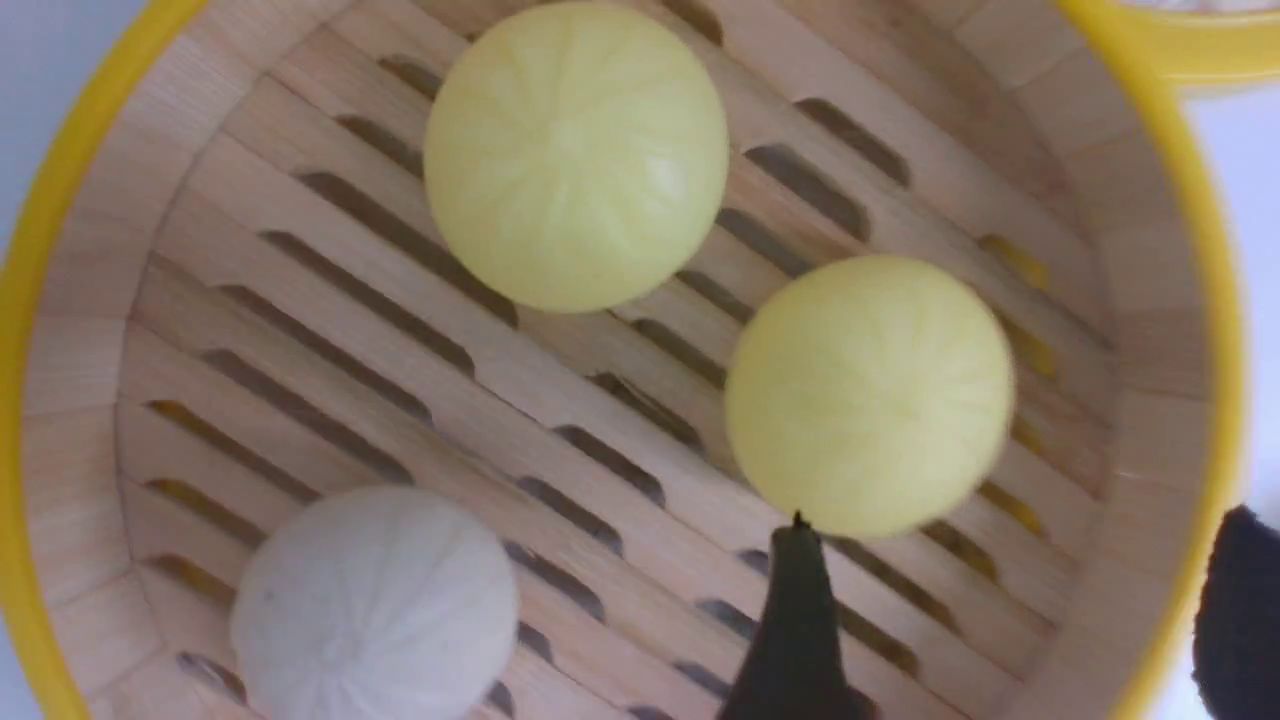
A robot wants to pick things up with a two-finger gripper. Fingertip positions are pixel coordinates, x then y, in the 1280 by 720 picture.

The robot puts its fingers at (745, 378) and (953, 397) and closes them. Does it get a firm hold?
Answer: No

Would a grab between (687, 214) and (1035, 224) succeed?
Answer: No

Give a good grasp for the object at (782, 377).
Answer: [[772, 564], [929, 215]]

